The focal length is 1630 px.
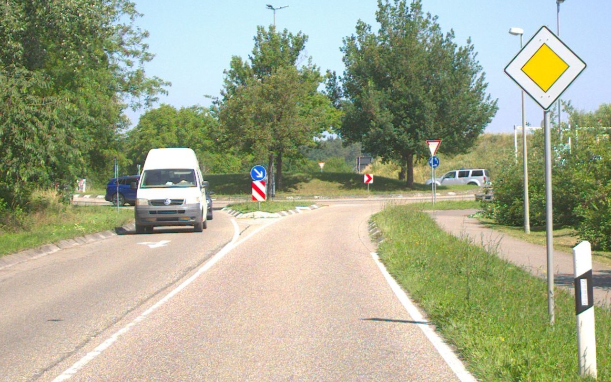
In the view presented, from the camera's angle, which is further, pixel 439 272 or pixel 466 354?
pixel 439 272

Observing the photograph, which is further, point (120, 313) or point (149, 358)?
point (120, 313)

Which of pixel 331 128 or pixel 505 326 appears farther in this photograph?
pixel 331 128

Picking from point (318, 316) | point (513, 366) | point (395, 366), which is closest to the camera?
point (513, 366)

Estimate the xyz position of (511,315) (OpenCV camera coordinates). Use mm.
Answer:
(1902, 1146, 15057)

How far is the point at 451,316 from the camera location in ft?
55.0

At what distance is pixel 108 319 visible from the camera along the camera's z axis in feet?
56.0

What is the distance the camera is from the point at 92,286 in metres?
21.9

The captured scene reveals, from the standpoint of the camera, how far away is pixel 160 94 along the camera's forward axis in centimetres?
6954

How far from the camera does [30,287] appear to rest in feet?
71.1

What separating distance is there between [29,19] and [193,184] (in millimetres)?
7103

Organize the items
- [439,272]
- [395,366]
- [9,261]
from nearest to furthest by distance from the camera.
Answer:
[395,366] → [439,272] → [9,261]

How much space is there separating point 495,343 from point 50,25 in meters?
34.1

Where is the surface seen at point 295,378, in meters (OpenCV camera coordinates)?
(-0.07, 1.37, 11.99)

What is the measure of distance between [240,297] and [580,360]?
8.26 m

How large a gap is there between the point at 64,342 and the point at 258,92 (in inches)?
2428

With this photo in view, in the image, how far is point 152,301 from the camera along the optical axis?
63.3ft

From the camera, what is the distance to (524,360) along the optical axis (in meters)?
11.9

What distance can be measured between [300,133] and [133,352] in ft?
204

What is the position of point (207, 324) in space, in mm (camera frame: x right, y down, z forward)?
(-990, 1334, 16425)

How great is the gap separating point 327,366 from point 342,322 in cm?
385

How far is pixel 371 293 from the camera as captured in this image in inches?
810

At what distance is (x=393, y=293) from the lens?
67.6ft
